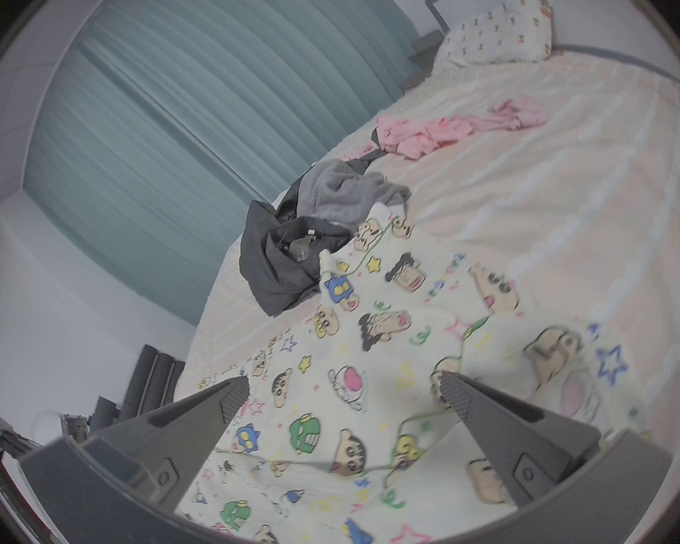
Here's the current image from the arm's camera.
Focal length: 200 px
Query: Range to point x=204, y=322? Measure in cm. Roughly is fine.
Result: Around 69 centimetres
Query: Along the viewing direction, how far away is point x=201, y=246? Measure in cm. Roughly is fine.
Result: Around 152 centimetres
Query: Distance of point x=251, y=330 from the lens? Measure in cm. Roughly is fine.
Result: Around 40 centimetres
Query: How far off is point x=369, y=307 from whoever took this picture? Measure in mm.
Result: Around 238 millimetres
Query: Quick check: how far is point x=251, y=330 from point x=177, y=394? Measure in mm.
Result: Around 467 millimetres
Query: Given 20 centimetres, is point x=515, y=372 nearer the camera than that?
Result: Yes
